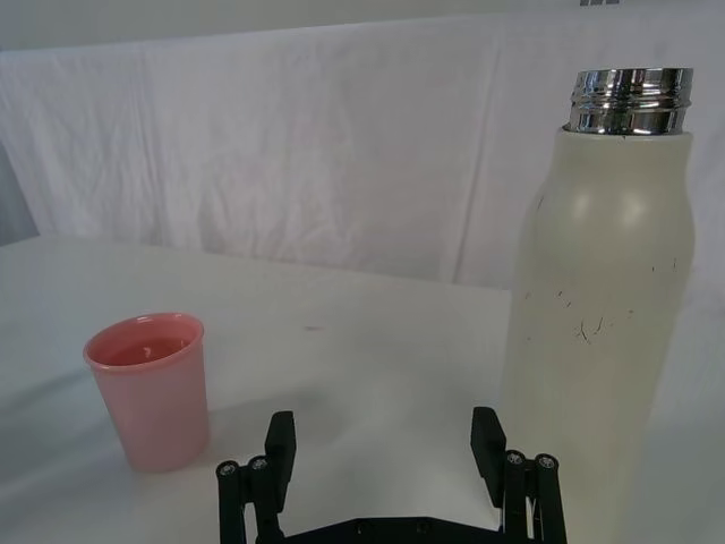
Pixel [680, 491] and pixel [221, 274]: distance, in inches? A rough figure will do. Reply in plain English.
About 21 inches, straight-line.

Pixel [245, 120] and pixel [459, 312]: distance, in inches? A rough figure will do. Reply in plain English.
About 17 inches, straight-line.

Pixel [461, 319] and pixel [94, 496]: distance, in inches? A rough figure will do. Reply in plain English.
About 14 inches, straight-line.

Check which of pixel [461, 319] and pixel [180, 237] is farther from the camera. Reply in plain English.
Pixel [180, 237] is further away.

